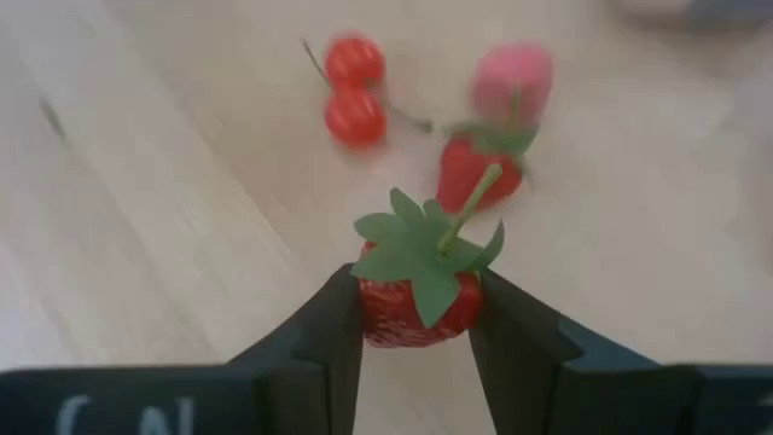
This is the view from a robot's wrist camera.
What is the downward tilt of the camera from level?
roughly 77 degrees
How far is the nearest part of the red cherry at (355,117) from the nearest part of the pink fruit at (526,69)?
roughly 4 centimeters
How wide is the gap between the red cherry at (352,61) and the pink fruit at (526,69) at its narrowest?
roughly 4 centimeters
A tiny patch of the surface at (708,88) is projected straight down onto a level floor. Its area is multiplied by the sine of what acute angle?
roughly 90 degrees
